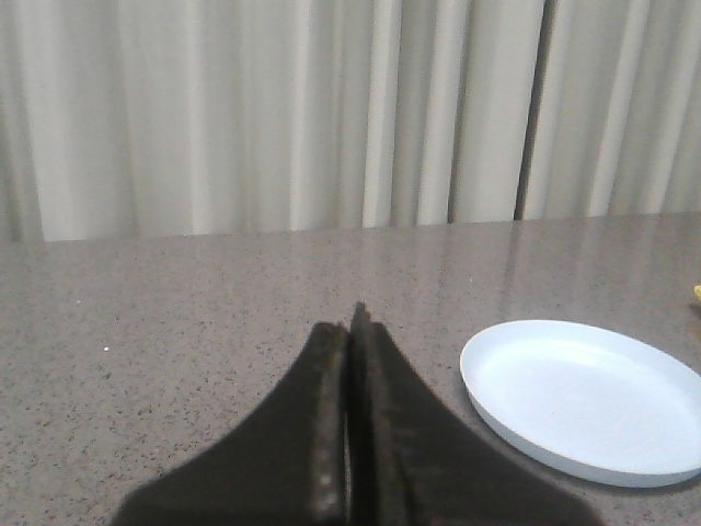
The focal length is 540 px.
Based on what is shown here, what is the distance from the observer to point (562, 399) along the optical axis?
41.0 centimetres

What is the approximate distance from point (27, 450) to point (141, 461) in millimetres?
74

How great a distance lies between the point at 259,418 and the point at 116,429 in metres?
0.34

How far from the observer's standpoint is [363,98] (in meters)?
0.74

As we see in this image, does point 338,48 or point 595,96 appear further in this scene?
point 595,96

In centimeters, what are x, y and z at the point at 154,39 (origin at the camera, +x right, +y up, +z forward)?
(-23.8, 24.1, 65.7)

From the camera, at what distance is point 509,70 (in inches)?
30.09

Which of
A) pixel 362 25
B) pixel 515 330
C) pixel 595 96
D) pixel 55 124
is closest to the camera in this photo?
pixel 515 330

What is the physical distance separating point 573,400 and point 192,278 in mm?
398

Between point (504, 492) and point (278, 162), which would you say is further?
point (278, 162)

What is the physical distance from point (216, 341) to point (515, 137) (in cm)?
54.7

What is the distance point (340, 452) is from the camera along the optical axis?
7.2cm

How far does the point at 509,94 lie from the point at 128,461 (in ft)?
2.20

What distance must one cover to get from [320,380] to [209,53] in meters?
0.65

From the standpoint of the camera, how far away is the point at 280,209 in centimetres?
76.7

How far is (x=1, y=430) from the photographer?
0.36 m

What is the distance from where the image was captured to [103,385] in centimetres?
40.9

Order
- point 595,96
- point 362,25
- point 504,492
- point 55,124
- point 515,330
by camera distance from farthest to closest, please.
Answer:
point 595,96, point 362,25, point 55,124, point 515,330, point 504,492

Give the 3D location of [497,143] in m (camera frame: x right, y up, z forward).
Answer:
(0.219, 0.143, 0.805)

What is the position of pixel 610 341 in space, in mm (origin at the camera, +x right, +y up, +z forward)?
(223, -88, 466)

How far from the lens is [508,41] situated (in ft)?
2.46

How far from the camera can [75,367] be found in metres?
0.43

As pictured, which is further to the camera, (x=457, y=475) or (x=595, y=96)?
(x=595, y=96)
